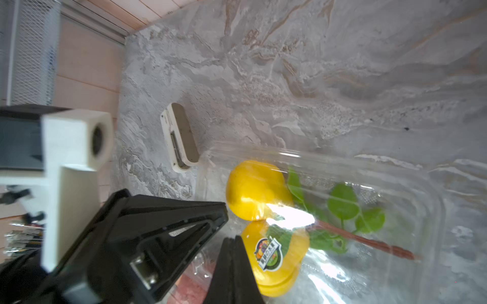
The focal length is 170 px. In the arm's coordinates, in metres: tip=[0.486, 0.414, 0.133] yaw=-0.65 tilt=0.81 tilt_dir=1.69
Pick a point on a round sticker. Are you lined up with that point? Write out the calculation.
Round sticker: pixel (268, 254)
Going straight down, the gripper lands at: (275, 220)
Offset right in the picture ≈ -0.001 m
Offset up in the picture ≈ -0.020 m
Picture right, in the arm's axes = (cos(yaw), sin(yaw)) = (cos(-0.65), sin(-0.65)) = (0.796, -0.605)
Picture up, in the arm's axes = (-sin(yaw), cos(yaw)) = (0.605, 0.796)
Move = offset right · picture right + offset up · picture up = -0.001 · (0.796, -0.605) + (-0.020) · (0.605, 0.796) = (-0.013, -0.015) m
Goal = tip + move = (0.486, 0.414) + (-0.013, -0.015) = (0.473, 0.399) m
Length of the move = √((-0.013)² + (-0.015)²) = 0.01985 m
Lined up (within 0.02 m)? 0.01985 < 0.02, so yes
